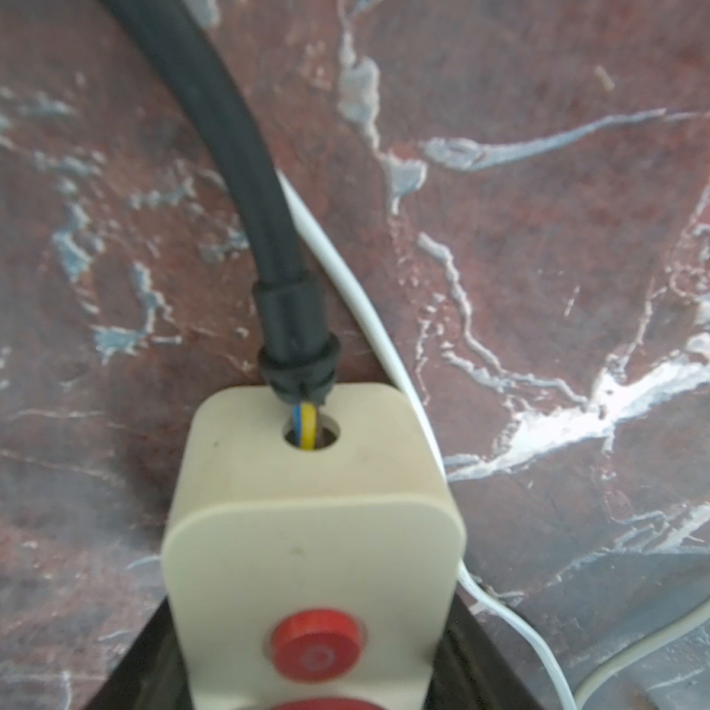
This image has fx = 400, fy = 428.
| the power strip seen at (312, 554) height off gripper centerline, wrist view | Up by 3.4 cm |
